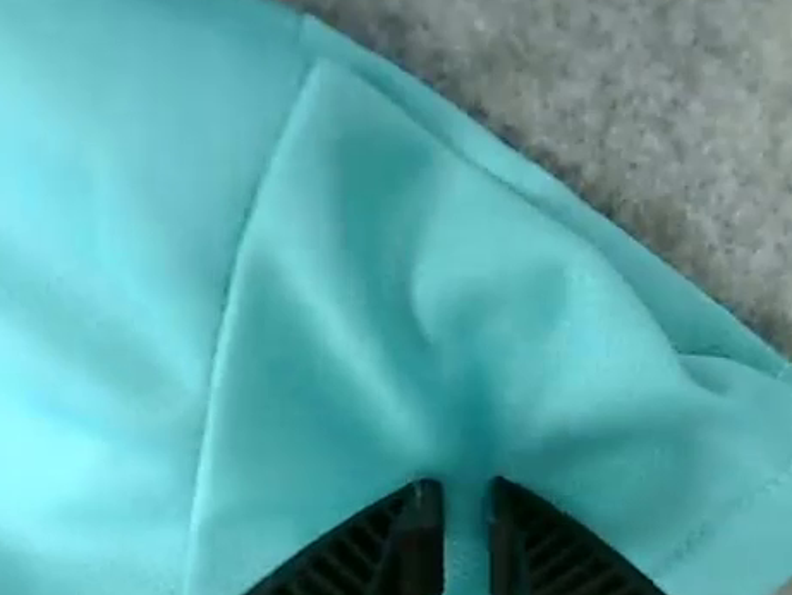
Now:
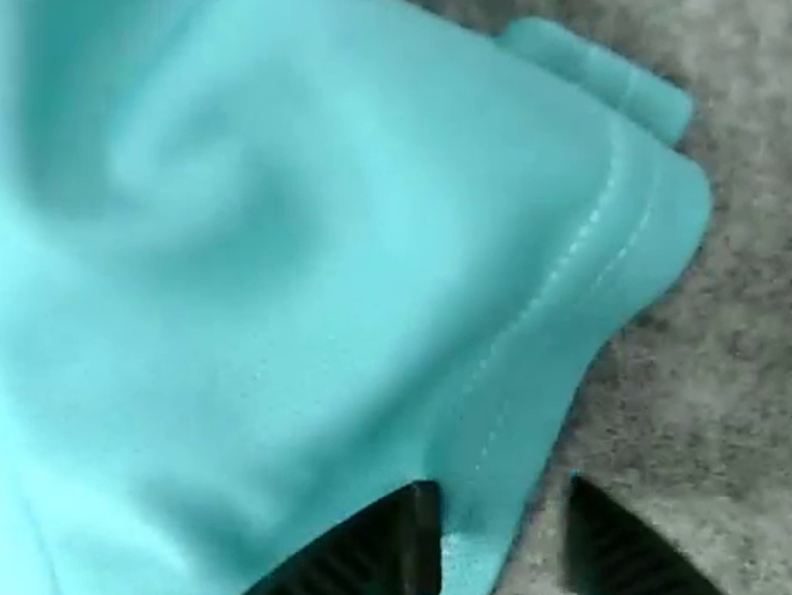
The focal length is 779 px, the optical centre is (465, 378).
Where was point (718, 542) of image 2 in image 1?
out of view
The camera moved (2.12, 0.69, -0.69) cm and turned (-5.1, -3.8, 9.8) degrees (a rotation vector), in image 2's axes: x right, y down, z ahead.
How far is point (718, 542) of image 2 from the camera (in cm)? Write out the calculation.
Match in image 1: out of view, so can't triangulate
Estimated depth: about 12.7 cm
